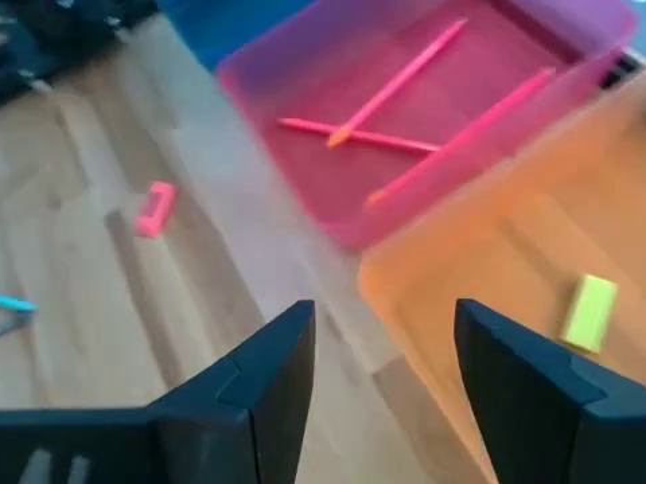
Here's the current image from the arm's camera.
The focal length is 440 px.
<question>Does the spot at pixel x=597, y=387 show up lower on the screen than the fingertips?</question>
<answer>yes</answer>
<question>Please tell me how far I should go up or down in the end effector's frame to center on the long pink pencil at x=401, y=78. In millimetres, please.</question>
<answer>up 57mm</answer>
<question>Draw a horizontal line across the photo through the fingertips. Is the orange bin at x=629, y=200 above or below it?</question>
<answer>above</answer>
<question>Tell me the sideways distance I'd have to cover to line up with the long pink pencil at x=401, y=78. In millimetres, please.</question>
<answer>right 35mm</answer>
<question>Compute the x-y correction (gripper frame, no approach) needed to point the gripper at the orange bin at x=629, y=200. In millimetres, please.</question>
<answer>right 185mm / down 23mm</answer>
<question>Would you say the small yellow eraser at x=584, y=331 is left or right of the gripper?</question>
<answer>right</answer>
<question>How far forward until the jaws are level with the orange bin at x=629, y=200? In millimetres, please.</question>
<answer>199mm</answer>
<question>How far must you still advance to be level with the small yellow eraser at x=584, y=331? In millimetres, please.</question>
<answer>137mm</answer>
